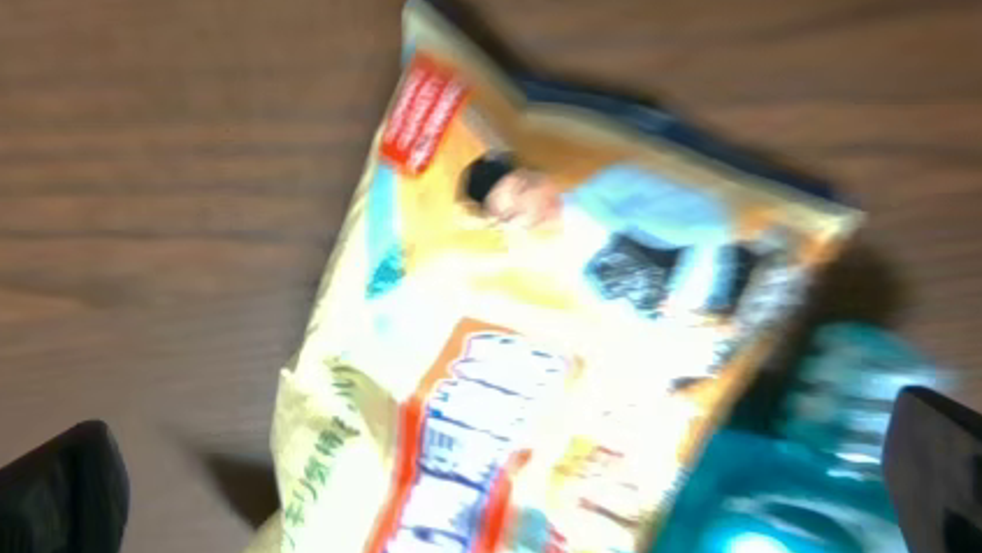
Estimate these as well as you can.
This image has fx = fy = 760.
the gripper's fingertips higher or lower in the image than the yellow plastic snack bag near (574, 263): lower
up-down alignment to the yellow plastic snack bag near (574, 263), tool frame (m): 0.021 down
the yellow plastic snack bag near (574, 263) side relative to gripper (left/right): right
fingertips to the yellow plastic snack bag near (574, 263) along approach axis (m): 0.091
